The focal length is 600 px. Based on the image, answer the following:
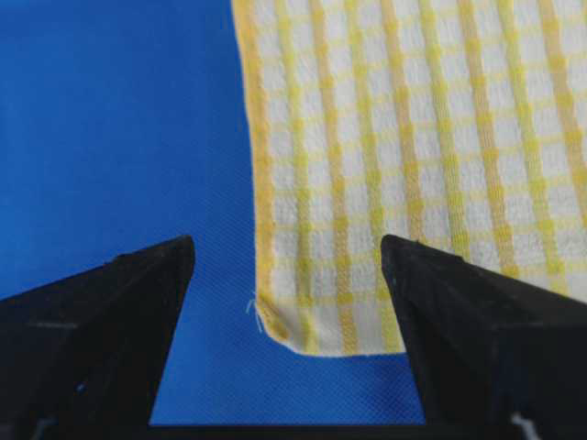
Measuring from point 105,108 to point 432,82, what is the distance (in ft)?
0.449

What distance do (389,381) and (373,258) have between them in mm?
41

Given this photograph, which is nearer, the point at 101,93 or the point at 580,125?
the point at 580,125

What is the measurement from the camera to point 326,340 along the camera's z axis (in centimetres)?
19.5

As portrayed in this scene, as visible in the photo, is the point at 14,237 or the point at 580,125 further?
the point at 14,237

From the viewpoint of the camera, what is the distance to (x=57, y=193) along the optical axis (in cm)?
25.6

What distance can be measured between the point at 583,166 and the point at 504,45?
4.8 cm

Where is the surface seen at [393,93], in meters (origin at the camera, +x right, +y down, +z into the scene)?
(0.035, -0.046, 0.203)

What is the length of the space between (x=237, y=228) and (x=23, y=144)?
0.114 m

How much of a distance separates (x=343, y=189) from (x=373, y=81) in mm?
39

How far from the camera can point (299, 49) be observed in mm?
217

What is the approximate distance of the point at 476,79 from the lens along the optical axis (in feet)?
0.650

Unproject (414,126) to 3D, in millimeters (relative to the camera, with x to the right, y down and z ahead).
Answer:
(41, -34, 199)

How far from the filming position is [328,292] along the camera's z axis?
19.8cm

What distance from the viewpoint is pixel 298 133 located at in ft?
0.692

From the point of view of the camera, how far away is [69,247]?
249 mm

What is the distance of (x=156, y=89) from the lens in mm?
246

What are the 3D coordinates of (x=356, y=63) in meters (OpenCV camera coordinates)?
(0.023, -0.058, 0.209)

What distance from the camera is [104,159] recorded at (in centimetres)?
25.0
